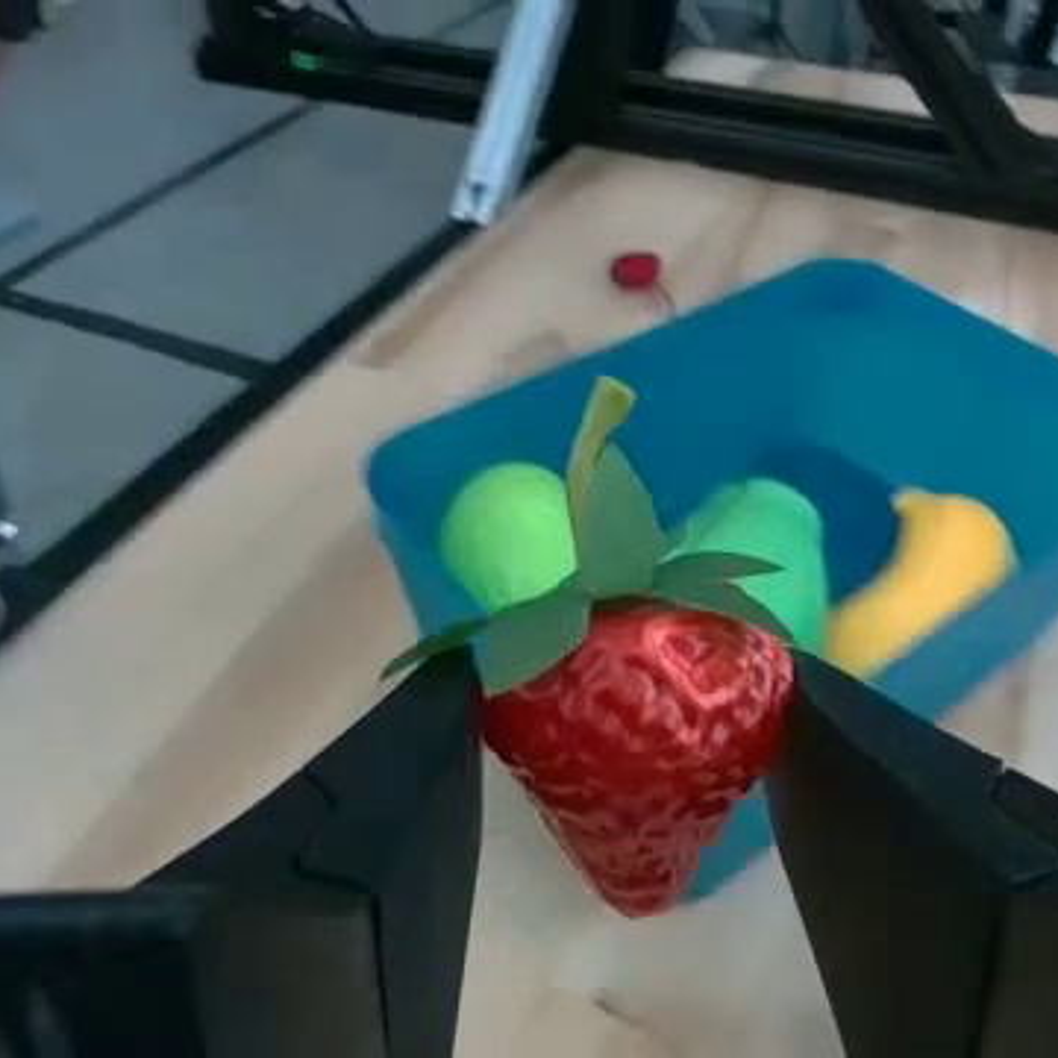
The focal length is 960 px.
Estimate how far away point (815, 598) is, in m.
0.229
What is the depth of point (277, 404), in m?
0.363
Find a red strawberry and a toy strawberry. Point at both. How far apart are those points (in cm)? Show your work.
Red strawberry: pixel (633, 736), depth ~ 9.2 cm
Toy strawberry: pixel (633, 665), depth ~ 9.4 cm
Difference across the image ~ 0.7 cm
Depth difference = 9.4 - 9.2 = 0.2 cm
Distance = sqrt(difference across the image**2 + depth difference**2) = sqrt(0.7**2 + 0.2**2) = 0.7 cm
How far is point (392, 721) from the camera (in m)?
0.084
